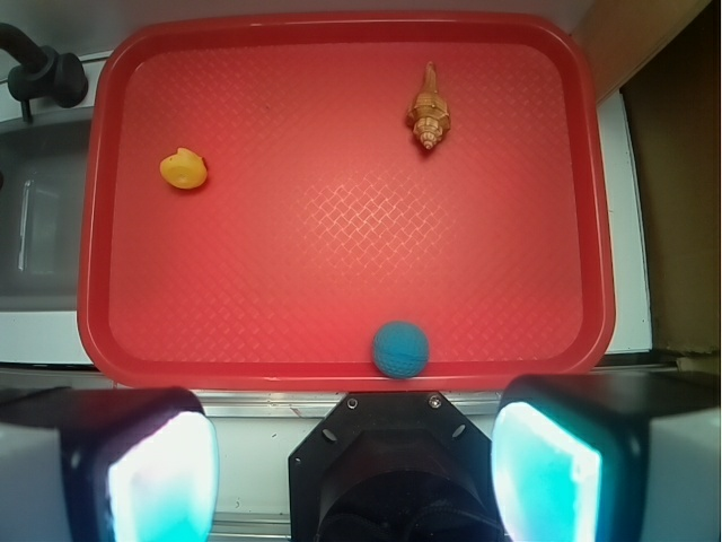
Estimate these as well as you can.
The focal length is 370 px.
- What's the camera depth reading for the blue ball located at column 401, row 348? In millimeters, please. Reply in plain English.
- The blue ball located at column 401, row 348 has a depth from the camera of 267 mm.
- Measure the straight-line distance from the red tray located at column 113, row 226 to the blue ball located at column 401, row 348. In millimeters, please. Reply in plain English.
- In the real scene, the red tray located at column 113, row 226 and the blue ball located at column 401, row 348 are separated by 261 mm, point to point.
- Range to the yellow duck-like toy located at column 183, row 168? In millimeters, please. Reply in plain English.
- The yellow duck-like toy located at column 183, row 168 lies at roughly 298 mm from the camera.
